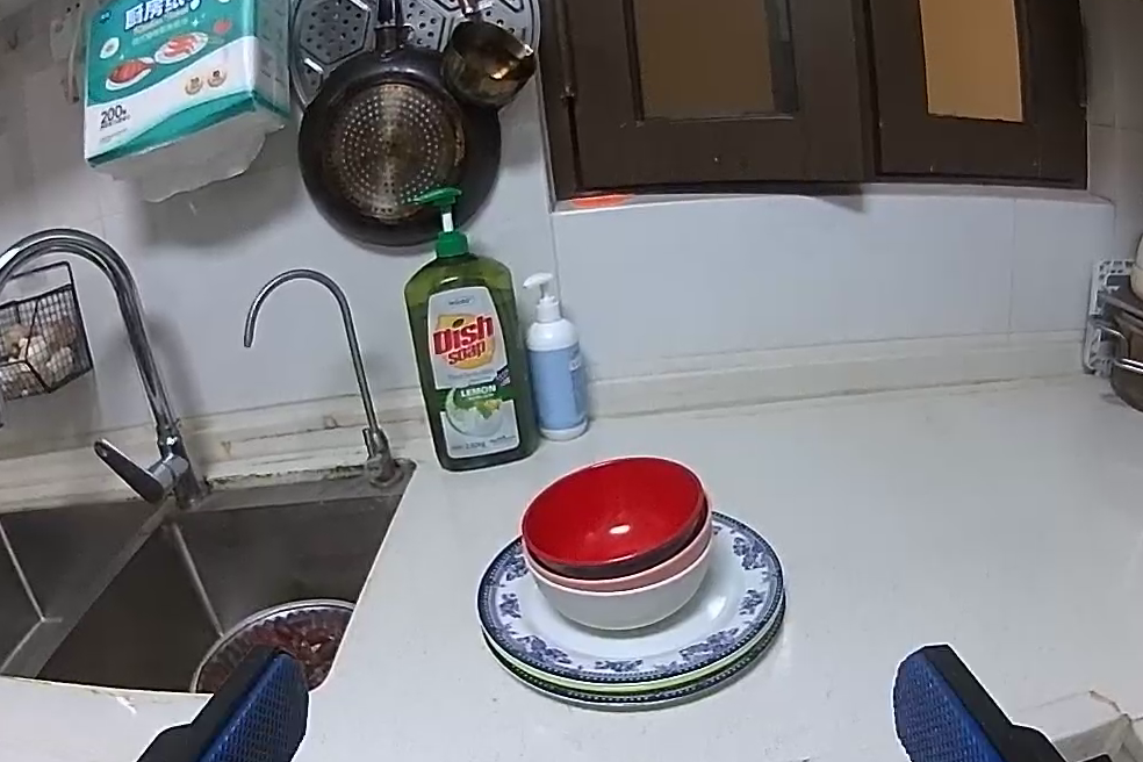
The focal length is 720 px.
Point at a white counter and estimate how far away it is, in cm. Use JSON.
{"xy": [957, 541], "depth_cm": 49.4}
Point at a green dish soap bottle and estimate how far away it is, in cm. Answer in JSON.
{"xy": [469, 367], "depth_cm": 64.5}
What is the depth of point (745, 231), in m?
0.711
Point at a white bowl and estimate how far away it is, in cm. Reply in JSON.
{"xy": [625, 605], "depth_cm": 39.7}
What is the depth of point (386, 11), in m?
0.583
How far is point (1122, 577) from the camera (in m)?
0.417
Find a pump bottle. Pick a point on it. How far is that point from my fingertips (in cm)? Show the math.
Where the fingertips would meet: at (600, 632), depth: about 13.1 cm
Pump bottle: at (556, 367), depth: about 69.8 cm
Ahead = object depth - fingertip depth = 69.8 - 13.1 = 56.7 cm
Right of the fingertips: about -4.3 cm
Down from the fingertips: about -11.2 cm
Total distance = sqrt(ahead^2 + right^2 + down^2) = sqrt(56.7^2 + (-4.3)^2 + (-11.2)^2) = 58.0 cm
